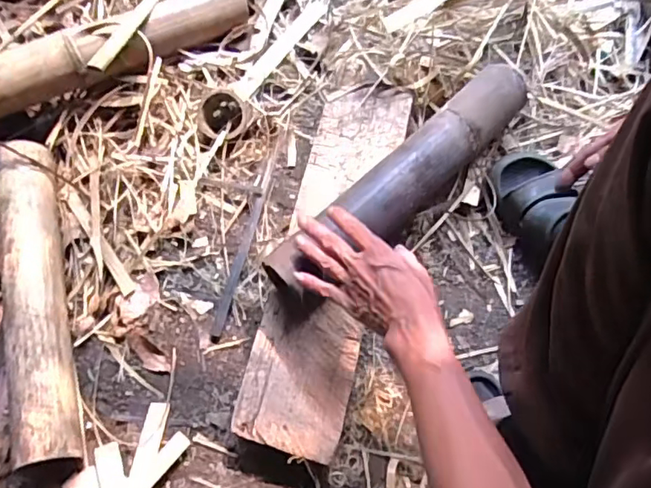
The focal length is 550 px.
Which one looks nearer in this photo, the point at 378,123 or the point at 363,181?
the point at 363,181

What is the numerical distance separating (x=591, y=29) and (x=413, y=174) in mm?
406

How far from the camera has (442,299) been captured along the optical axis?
71.5 centimetres

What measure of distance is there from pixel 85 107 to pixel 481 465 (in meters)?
0.74

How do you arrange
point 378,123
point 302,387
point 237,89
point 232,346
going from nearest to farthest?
point 302,387 < point 232,346 < point 378,123 < point 237,89

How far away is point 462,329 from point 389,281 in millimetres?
238

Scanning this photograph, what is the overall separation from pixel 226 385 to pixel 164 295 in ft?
0.48

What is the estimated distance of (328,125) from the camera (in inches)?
30.21

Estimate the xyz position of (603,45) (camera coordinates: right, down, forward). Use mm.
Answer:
(408, -290, 824)

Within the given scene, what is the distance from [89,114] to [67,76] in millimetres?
64

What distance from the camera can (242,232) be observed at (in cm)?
75.9

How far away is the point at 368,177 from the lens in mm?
658

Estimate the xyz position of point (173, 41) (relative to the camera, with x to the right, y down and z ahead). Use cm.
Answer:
(-22.9, -30.3, 84.1)

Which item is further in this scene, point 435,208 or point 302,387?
point 435,208

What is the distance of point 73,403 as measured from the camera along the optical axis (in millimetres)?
634

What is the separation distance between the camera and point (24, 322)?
0.65 m

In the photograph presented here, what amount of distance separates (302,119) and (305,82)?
0.07 meters

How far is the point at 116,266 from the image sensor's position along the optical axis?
72.9 centimetres

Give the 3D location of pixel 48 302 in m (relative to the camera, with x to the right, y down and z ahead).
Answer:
(-0.336, 0.072, 0.665)

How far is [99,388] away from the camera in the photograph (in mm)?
672

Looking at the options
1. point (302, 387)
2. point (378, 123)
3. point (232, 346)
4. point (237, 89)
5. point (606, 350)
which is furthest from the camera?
point (237, 89)

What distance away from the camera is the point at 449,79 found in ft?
2.60

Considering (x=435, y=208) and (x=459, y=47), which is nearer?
(x=435, y=208)
